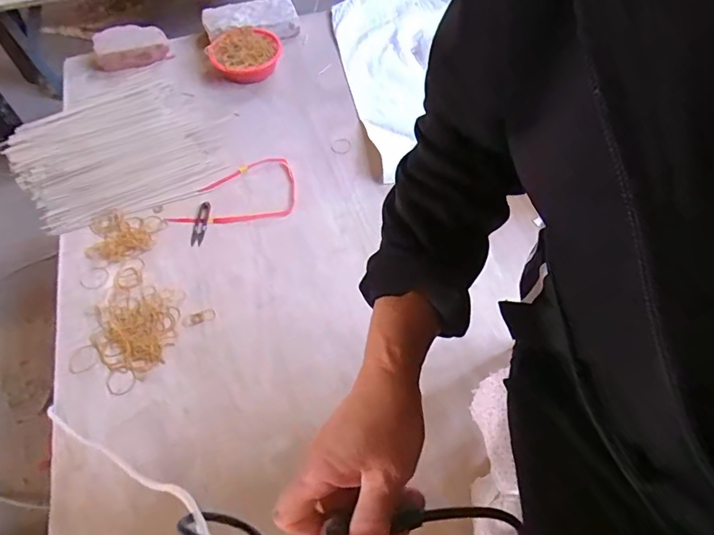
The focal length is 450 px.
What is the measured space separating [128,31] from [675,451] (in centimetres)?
145.0

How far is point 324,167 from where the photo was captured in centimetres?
100.8

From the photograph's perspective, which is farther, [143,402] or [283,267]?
[283,267]

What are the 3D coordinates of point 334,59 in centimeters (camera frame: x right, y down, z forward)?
(-5.9, -56.6, 121.8)

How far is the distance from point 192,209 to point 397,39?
76.0cm

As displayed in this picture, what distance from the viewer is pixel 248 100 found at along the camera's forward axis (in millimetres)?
1131

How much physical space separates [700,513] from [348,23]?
1.396m

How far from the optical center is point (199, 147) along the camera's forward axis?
1.036 m

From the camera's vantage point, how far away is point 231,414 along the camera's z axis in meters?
0.722

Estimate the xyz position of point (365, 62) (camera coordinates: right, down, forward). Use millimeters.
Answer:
(25, -560, 1215)

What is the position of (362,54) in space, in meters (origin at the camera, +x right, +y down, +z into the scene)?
(0.017, -0.588, 1.231)

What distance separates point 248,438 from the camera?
682 millimetres

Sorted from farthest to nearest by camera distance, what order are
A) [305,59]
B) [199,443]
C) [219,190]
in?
[305,59] → [219,190] → [199,443]

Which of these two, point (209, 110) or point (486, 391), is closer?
point (486, 391)

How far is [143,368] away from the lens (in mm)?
760

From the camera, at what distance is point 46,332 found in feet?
4.514

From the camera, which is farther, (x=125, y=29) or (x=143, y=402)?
(x=125, y=29)

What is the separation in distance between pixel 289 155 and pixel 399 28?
1.891ft

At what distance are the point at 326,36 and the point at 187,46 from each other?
37.2 cm

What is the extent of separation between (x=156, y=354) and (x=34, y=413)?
0.730 metres

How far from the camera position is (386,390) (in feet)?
0.906

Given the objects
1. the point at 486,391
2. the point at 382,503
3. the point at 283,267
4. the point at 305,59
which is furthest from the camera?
the point at 305,59

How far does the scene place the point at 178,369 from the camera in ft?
2.520
